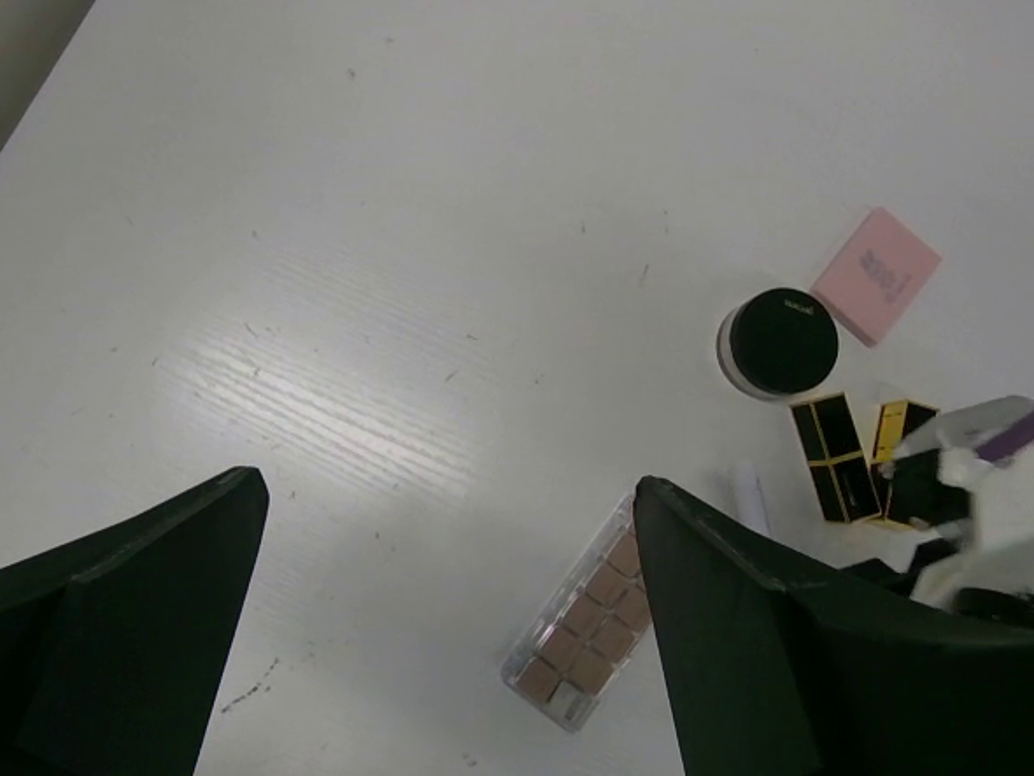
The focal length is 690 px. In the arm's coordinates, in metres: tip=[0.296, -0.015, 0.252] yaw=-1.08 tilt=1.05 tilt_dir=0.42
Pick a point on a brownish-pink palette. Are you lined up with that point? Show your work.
Brownish-pink palette: pixel (584, 636)
Spot straight below the gripper: (410, 509)
Gap right in the picture ~ 0.095 m
Gap up in the picture ~ -0.068 m
Picture right, in the arm's axes = (cos(yaw), sin(yaw)) = (cos(-1.08), sin(-1.08)) = (0.471, -0.882)
Picture up, in the arm's axes = (-sin(yaw), cos(yaw)) = (0.882, 0.471)
Move = gap right * picture right + gap up * picture up = 0.095 * (0.471, -0.882) + (-0.068) * (0.882, 0.471) = (-0.015, -0.116) m
New position = tip + move = (0.296, -0.015) + (-0.015, -0.116) = (0.281, -0.131) m
Length of the move = sqrt((-0.015)**2 + (-0.116)**2) = 0.117 m
Lined up (within 0.02 m)? 0.117 >= 0.02, so no
